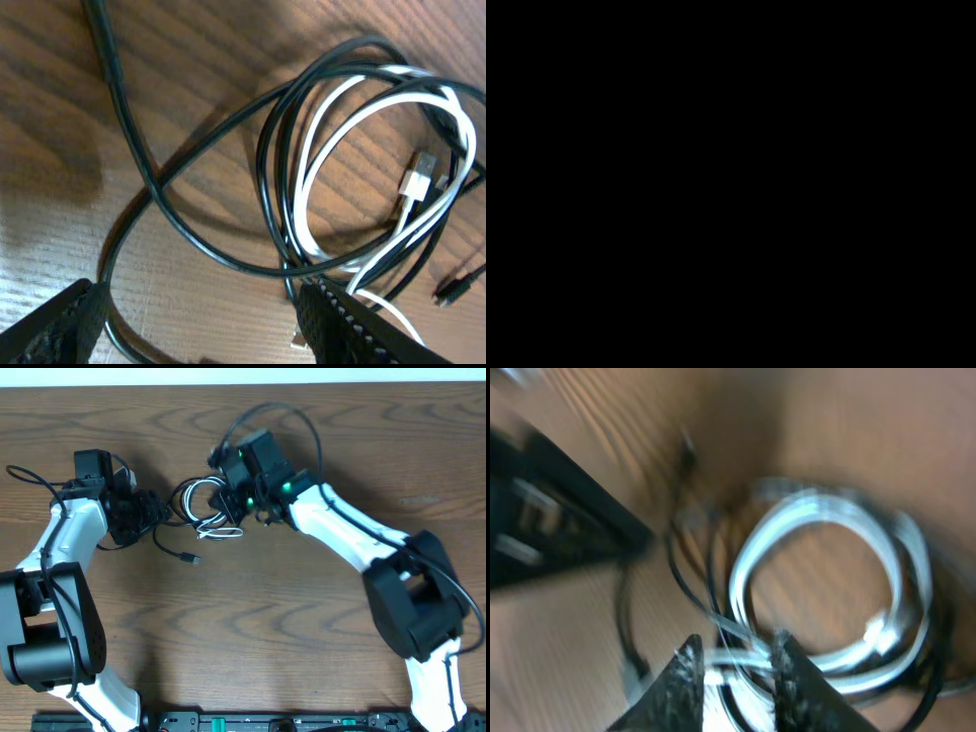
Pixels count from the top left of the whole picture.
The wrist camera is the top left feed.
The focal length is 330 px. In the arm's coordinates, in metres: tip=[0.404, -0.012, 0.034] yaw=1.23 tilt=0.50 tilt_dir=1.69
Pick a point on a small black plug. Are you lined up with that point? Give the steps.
Small black plug: pixel (448, 293)
Spot straight below the gripper: (156, 241)
Offset right in the picture ≈ 0.218 m
Offset up in the picture ≈ -0.081 m
Picture right, in the arm's axes = (cos(yaw), sin(yaw)) = (cos(1.23), sin(1.23)) = (0.334, 0.942)
Picture up, in the arm's axes = (-sin(yaw), cos(yaw)) = (-0.942, 0.334)
Move = offset right * picture right + offset up * picture up = 0.218 * (0.334, 0.942) + (-0.081) * (-0.942, 0.334) = (0.149, 0.178) m
Goal = tip + move = (0.404, -0.012) + (0.149, 0.178) = (0.553, 0.166) m
Distance to move = sqrt(0.149^2 + 0.178^2) = 0.232 m
Lined up (within 0.02 m)? 0.232 >= 0.02, so no
